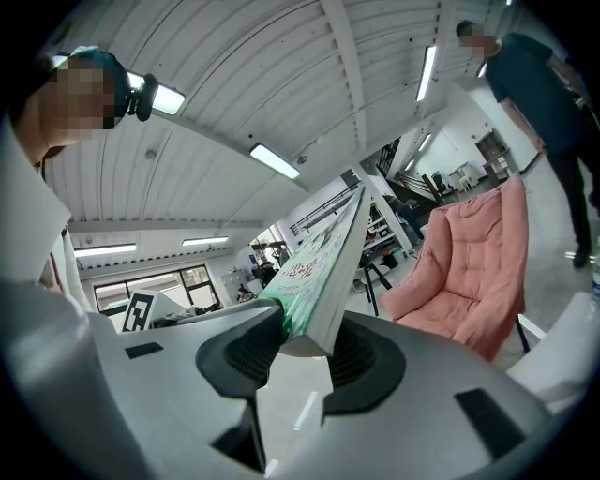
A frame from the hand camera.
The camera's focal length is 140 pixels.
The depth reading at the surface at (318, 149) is nine feet.
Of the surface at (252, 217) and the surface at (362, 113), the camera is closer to the surface at (362, 113).
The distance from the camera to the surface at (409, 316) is two feet.
